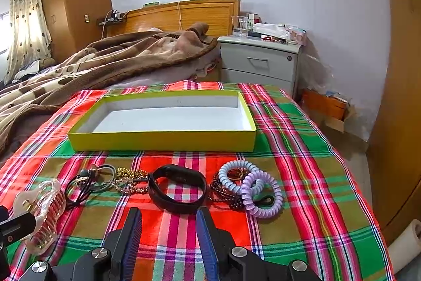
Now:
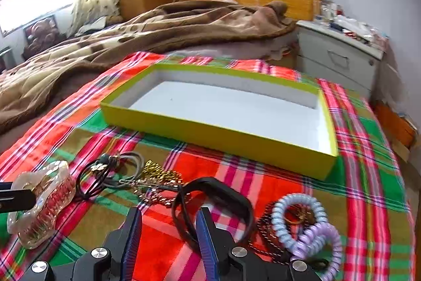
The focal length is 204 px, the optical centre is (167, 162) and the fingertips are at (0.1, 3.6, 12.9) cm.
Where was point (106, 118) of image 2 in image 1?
[73, 146]
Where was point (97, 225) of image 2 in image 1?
[93, 219]
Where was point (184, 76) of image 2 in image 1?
[128, 104]
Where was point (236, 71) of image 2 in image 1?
[170, 92]
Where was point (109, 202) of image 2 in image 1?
[97, 202]
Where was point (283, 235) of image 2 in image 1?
[231, 186]
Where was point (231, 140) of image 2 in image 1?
[177, 139]
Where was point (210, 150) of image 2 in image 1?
[162, 151]
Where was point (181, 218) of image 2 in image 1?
[156, 195]
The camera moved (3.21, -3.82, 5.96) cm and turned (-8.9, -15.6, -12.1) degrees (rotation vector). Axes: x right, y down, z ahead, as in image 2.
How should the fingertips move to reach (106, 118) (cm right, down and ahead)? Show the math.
In image 1: (73, 146)
Lens distortion: too large to triangulate
Depth ~ 25.9 cm
Right of the camera ~ -8.1 cm
Down from the camera ~ -5.9 cm
From the fingertips = (right, down, depth) - fingertips = (-8.1, -5.9, 25.9) - (0.1, 3.6, 12.9) = (-8.2, -9.5, 13.0) cm
Between the fingers? no
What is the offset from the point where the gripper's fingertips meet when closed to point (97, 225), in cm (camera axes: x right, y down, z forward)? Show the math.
In image 1: (93, 219)
Lens distortion: small
Corrected for the turn = (93, 219) rotated by (8.9, 15.6, 12.1) degrees = (146, 174)
Shift in y = 174 - 225 = -51 px
Pixels from centre = 174 - 162 = 12 px
Depth = (focal length * move down - pixels from centre * move ahead) / shift = (204 * (-3.82) - 12 * 5.96) / (-51) = (-779.28 - 71.52) / (-51) = -850.8 / (-51) = 16.7 cm
Right of the camera ~ -6.1 cm
Down from the camera ~ 5.5 cm
From the fingertips = (right, down, depth) - fingertips = (-6.1, 5.5, 16.7) - (0.1, 3.6, 12.9) = (-6.2, 1.9, 3.8) cm
Between the fingers? no
